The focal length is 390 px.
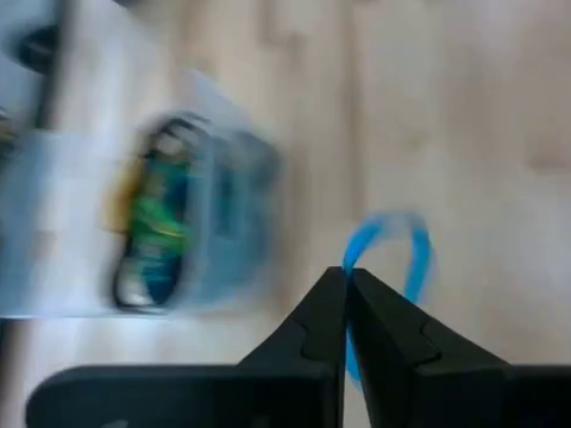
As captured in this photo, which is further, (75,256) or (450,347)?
(75,256)

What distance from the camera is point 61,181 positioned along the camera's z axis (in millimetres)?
443

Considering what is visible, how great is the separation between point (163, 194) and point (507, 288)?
0.209 m

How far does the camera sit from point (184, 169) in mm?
259

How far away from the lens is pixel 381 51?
0.249 metres

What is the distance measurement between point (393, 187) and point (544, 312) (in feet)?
0.326

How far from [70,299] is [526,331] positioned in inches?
15.03

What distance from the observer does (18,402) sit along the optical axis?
39.0 cm

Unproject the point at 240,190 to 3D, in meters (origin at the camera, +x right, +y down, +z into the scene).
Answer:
(-0.026, -0.014, 0.233)

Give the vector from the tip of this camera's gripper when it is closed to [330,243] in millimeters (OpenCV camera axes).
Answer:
(10, -2, 130)

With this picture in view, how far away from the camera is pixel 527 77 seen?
0.637ft

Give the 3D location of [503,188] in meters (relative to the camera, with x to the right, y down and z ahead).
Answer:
(0.112, -0.013, 0.189)

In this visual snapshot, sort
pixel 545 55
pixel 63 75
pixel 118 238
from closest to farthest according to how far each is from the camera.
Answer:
1. pixel 545 55
2. pixel 118 238
3. pixel 63 75

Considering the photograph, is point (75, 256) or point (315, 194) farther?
point (75, 256)

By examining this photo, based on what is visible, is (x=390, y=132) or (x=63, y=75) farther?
(x=63, y=75)

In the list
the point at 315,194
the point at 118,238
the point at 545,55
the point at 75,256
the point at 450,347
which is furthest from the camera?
the point at 75,256

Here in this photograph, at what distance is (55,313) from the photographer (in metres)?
0.390

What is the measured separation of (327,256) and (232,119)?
14.4 centimetres

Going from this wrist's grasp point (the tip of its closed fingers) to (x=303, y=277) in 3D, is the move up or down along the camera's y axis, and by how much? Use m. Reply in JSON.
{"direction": "down", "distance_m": 0.020}

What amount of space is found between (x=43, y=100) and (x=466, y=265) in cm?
51.9

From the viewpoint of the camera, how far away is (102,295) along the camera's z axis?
1.163 ft

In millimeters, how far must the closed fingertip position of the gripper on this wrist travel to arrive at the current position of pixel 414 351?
48

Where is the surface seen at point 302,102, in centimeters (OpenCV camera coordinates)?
(1.3, -7.9, 27.6)

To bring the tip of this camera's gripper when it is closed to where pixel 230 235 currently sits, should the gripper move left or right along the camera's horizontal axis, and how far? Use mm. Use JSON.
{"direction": "left", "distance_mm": 48}

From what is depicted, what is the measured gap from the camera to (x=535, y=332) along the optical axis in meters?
0.168

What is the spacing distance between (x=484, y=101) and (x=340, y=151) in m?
0.089

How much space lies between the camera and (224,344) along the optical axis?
0.267 metres
